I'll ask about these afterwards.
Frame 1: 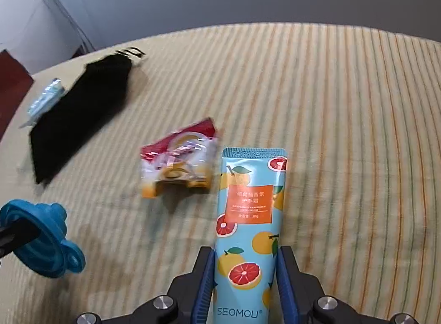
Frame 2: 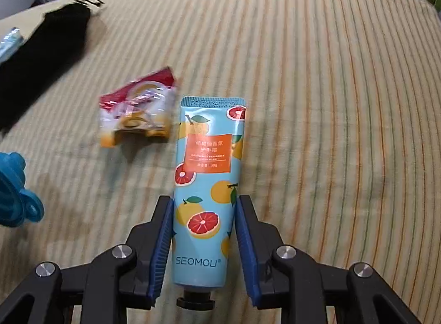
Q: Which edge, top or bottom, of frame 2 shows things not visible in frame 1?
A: bottom
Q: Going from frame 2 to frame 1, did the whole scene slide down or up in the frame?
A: down
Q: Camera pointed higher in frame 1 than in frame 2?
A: yes
